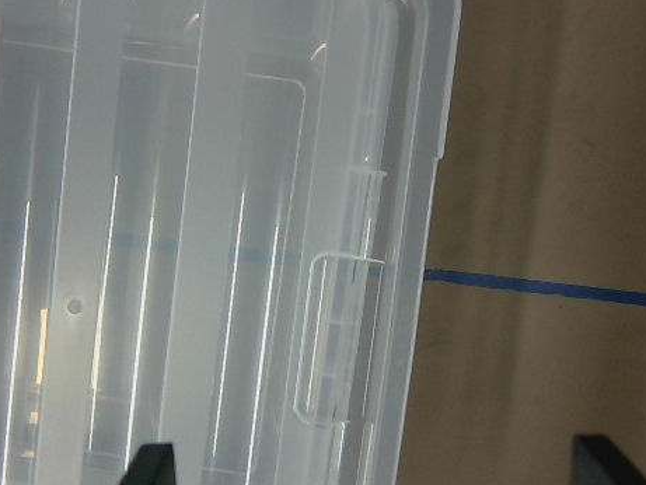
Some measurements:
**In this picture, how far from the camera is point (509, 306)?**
50.9 cm

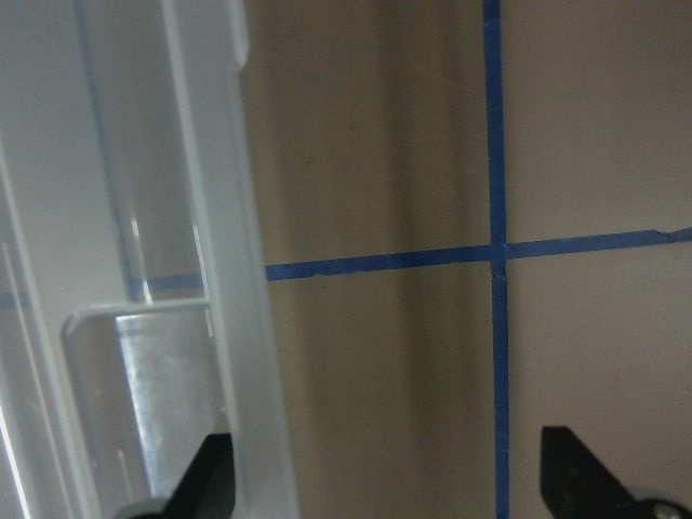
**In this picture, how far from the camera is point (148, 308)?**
31.6 cm

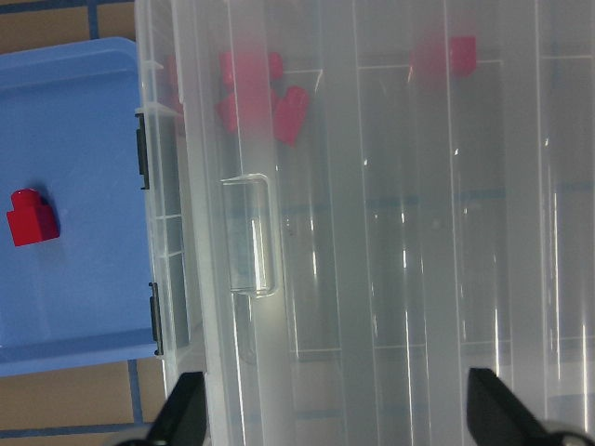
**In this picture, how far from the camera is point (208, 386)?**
34.0 cm

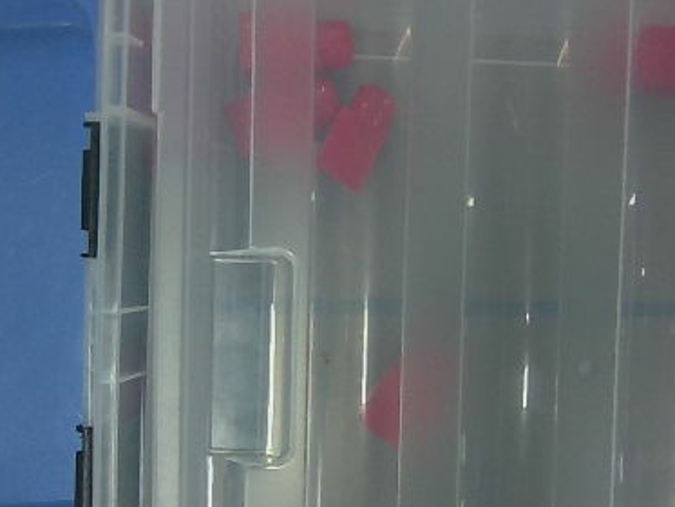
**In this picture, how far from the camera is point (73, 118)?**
50.2 cm

